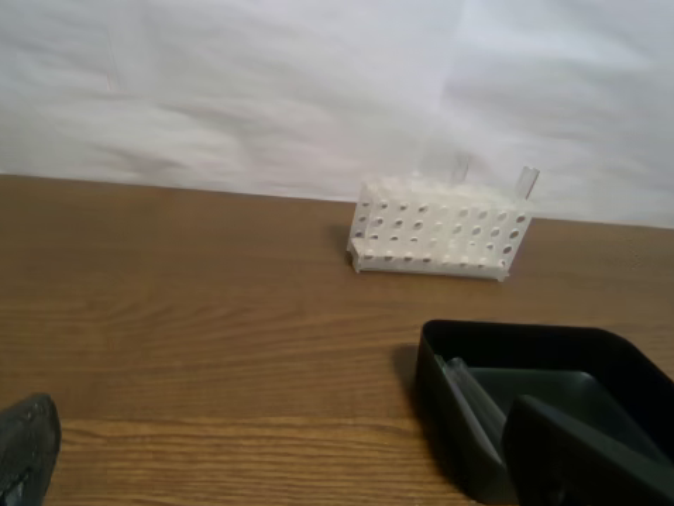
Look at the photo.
> How far forward, along the gripper's axis, is the white perforated plastic rack at [439, 227] from the tips of the jaws? A rough figure will do.
Approx. 0.38 m.
> Which way should I jog the tool to line it up with the white perforated plastic rack at [439, 227], left or right?
Right.
